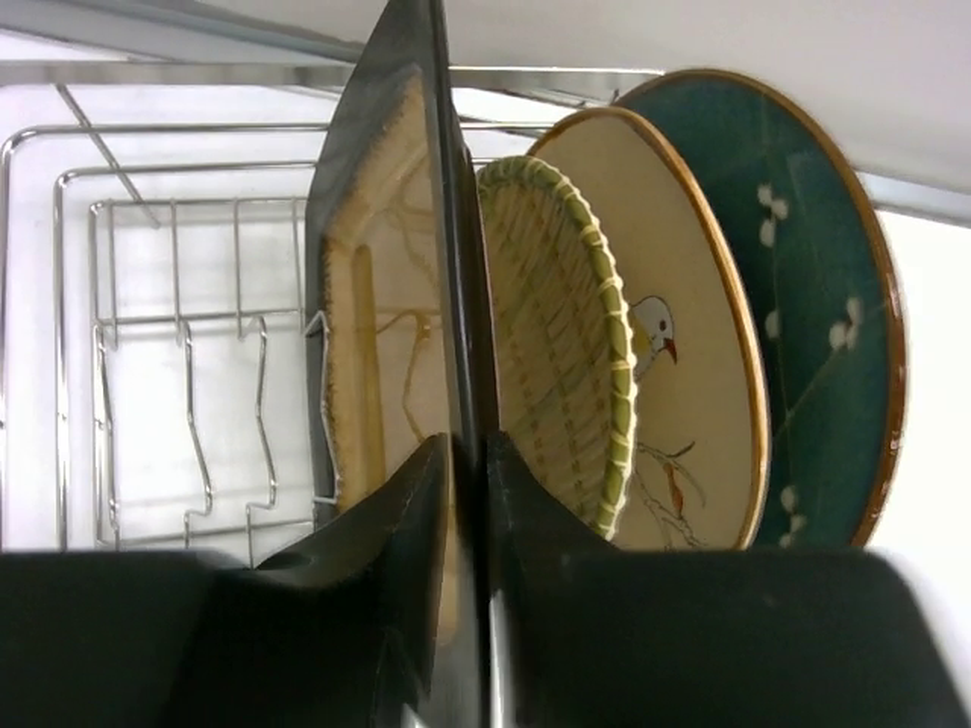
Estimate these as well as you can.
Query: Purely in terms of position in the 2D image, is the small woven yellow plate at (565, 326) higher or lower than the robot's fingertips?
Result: higher
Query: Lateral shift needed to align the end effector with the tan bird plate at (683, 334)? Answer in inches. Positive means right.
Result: +2.6
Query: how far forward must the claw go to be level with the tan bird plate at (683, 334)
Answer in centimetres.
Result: 4.8
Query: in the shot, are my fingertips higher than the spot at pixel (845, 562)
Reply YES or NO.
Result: YES
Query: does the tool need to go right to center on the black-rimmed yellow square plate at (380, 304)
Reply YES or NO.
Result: NO
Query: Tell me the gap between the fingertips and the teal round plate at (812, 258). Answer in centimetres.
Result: 11.2
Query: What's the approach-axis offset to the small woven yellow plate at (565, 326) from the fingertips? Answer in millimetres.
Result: 62
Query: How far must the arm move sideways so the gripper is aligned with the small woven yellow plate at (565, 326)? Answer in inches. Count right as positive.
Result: +1.3
